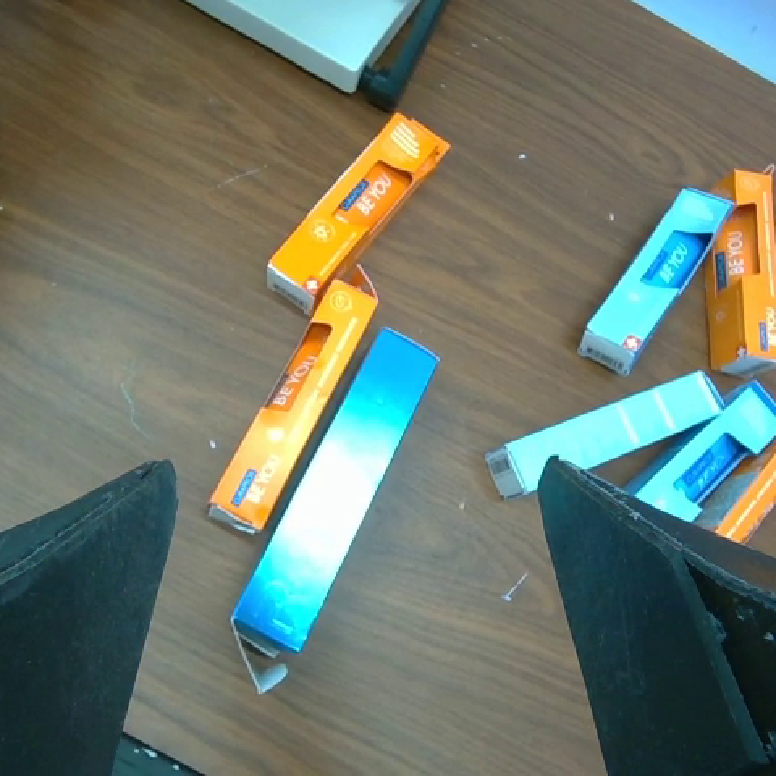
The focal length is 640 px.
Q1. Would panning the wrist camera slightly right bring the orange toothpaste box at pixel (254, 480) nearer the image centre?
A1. no

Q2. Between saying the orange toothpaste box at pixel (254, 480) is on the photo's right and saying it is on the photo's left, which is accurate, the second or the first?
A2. the second

